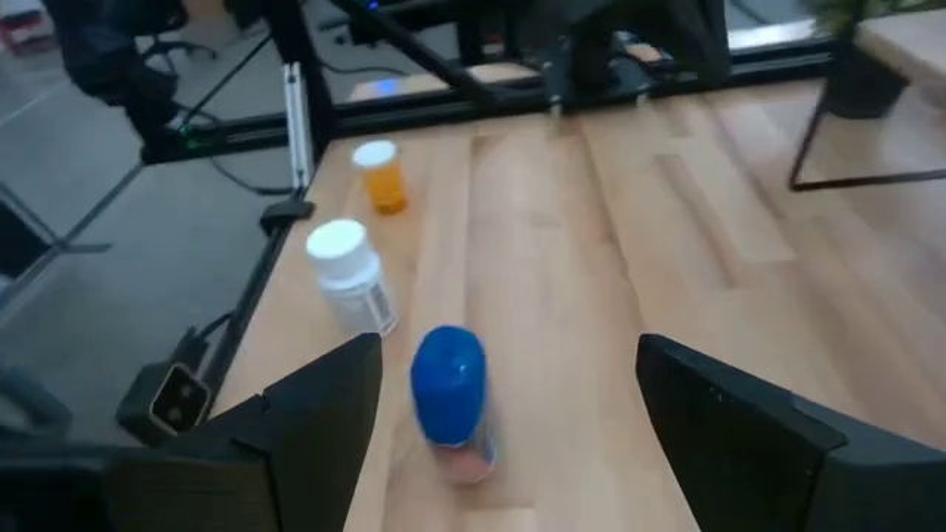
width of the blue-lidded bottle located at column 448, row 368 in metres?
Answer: Roughly 0.038 metres
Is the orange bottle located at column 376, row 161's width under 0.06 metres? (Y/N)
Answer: Y
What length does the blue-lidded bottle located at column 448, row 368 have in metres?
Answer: Roughly 0.094 metres
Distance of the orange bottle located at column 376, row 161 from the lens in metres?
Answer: Roughly 0.468 metres
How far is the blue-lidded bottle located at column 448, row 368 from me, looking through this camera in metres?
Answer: Roughly 0.250 metres
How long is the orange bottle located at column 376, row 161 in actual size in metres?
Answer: Roughly 0.076 metres
